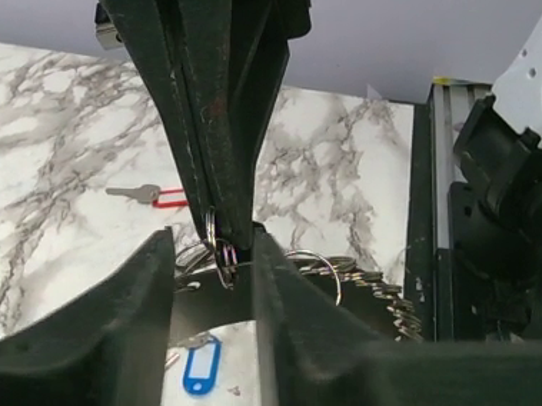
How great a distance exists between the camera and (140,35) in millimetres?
143

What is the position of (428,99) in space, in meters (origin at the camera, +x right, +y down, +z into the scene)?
(0.202, -0.134, 0.728)

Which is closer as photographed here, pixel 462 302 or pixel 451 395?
pixel 451 395

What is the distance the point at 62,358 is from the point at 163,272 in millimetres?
54

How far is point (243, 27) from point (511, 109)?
10.74 inches

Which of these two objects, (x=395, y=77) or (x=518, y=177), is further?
(x=395, y=77)

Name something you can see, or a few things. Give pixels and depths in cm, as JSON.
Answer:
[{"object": "blue-tagged key", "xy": [199, 365], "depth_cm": 39.9}, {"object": "red key", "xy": [150, 197], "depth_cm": 52.7}]

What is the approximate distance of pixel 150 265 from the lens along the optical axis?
0.12 m

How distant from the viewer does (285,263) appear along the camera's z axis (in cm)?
12.0

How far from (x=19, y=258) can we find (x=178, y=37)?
0.38 meters

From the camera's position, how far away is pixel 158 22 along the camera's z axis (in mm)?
141

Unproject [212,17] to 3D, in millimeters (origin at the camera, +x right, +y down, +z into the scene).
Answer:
(-15, -47, 139)

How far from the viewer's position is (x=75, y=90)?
0.66m

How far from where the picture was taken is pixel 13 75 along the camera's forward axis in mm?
685

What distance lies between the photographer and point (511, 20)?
65.1cm

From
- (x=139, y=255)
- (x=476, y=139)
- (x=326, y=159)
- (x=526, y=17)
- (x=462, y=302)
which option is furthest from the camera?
(x=526, y=17)

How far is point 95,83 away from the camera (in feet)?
2.23

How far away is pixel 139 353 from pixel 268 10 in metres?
0.12
